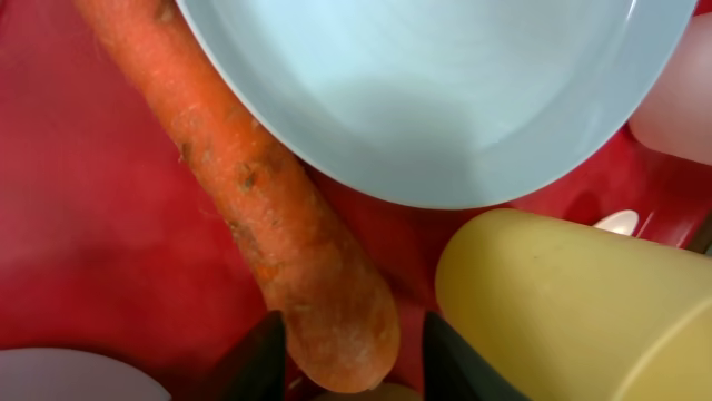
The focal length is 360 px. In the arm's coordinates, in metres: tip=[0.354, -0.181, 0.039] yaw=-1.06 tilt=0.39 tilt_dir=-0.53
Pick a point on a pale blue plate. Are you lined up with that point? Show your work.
Pale blue plate: at (446, 100)
Where the gripper would land: (342, 310)
Error right in the image ≈ 0.050 m
Error up in the image ≈ 0.059 m
Image right, in the arm's axes = (cos(yaw), sin(yaw)) = (cos(-1.06), sin(-1.06)) = (0.489, -0.872)
Image up, in the arm's axes = (-sin(yaw), cos(yaw)) = (0.872, 0.489)
Move = error right × image right + error up × image up = 0.050 × (0.489, -0.872) + 0.059 × (0.872, 0.489) = (0.076, -0.015) m
Target = tip + move = (0.354, -0.181) + (0.076, -0.015) = (0.430, -0.196) m
Distance to move = √(0.076² + (-0.015)²) = 0.077 m
Lined up (within 0.02 m)? 0.077 ≥ 0.02, so no
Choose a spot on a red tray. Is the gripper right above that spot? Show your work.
Red tray: at (127, 284)
Where the gripper would land: (342, 310)
Error right in the image ≈ -0.063 m
Error up in the image ≈ 0.000 m
Image right, in the arm's axes = (cos(yaw), sin(yaw)) = (cos(-1.06), sin(-1.06)) = (0.489, -0.872)
Image up, in the arm's axes = (-sin(yaw), cos(yaw)) = (0.872, 0.489)
Move = error right × image right + error up × image up = -0.063 × (0.489, -0.872) + 0.000 × (0.872, 0.489) = (-0.031, 0.055) m
Target = tip + move = (0.354, -0.181) + (-0.031, 0.055) = (0.323, -0.126) m
Distance to move = √((-0.031)² + 0.055²) = 0.063 m
Lined up (within 0.02 m)? 0.063 ≥ 0.02, so no
